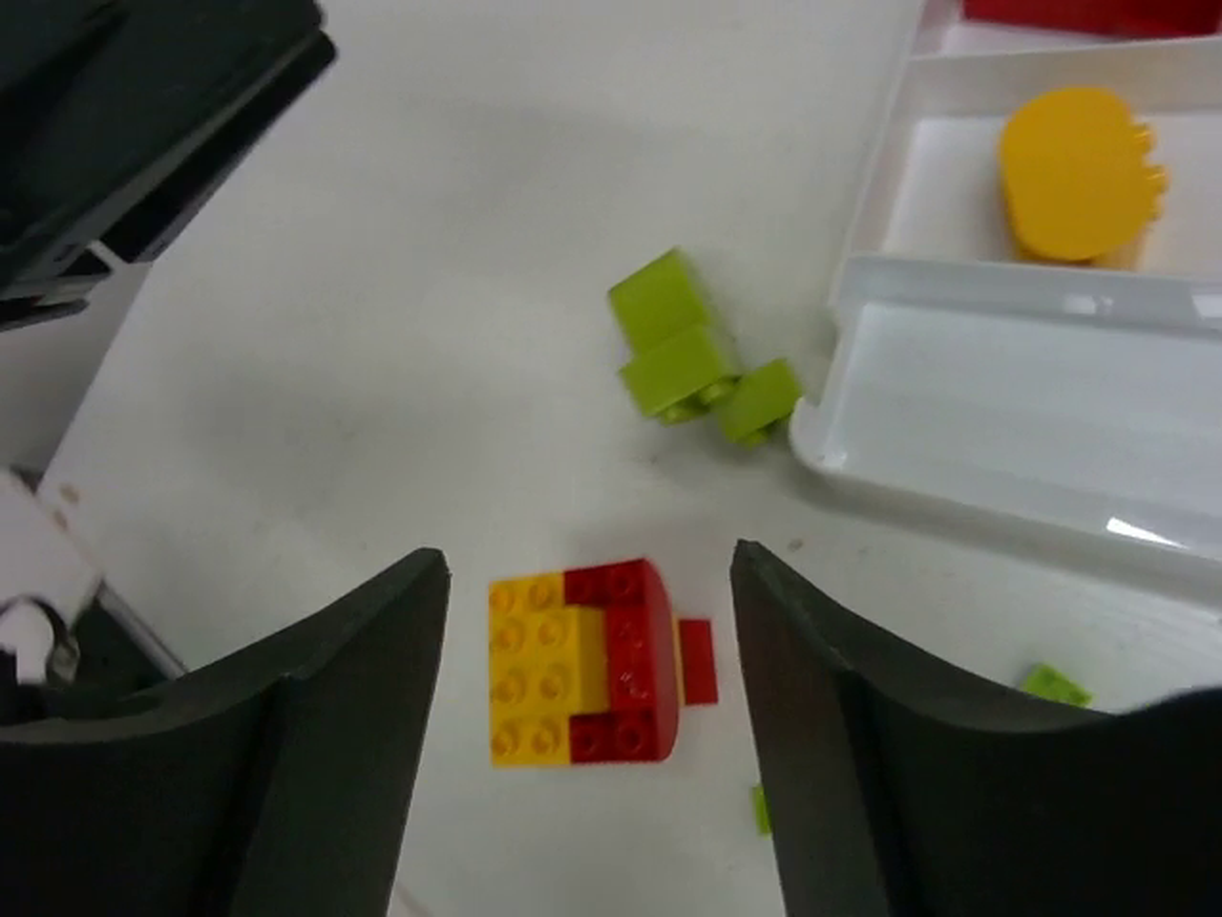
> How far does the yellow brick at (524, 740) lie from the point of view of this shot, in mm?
The yellow brick at (524, 740) sits about 248 mm away.
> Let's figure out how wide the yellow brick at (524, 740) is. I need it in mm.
Best guess: 15 mm.
